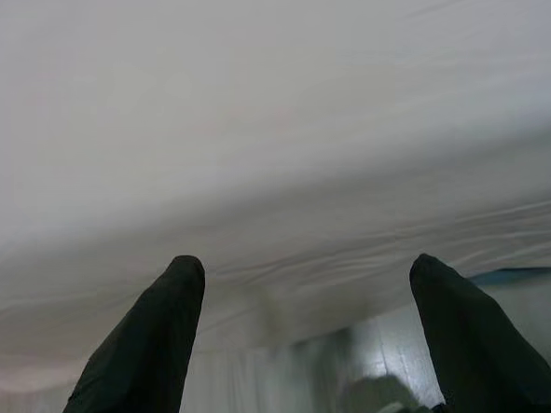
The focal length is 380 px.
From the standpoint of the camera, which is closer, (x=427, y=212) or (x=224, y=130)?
(x=224, y=130)

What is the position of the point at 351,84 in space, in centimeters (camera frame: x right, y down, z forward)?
(2.7, -4.3, 13.4)

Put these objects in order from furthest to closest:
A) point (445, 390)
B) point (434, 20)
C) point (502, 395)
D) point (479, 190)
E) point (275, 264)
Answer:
1. point (275, 264)
2. point (479, 190)
3. point (434, 20)
4. point (445, 390)
5. point (502, 395)

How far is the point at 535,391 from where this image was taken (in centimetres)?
5.8

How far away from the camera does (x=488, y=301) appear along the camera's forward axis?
77mm

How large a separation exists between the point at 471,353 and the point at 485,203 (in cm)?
11.6

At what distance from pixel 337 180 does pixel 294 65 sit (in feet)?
0.149

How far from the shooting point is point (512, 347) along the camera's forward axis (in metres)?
0.065

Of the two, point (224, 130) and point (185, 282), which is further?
point (224, 130)

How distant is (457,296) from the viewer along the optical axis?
0.261ft

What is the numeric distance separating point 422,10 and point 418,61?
0.84 inches

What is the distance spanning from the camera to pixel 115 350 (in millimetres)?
67

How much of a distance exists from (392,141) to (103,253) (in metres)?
0.128

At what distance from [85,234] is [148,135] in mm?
51

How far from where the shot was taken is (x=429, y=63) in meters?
0.129

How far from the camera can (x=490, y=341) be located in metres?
0.066

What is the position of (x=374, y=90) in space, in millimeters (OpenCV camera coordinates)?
(35, -41, 133)

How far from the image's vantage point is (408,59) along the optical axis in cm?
13.1

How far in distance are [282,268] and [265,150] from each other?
0.076 metres

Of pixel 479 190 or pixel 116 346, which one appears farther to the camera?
pixel 479 190

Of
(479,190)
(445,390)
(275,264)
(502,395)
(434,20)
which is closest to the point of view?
(502,395)

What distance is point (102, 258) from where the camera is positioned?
0.165m

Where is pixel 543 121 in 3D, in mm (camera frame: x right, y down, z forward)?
(92, -29, 129)
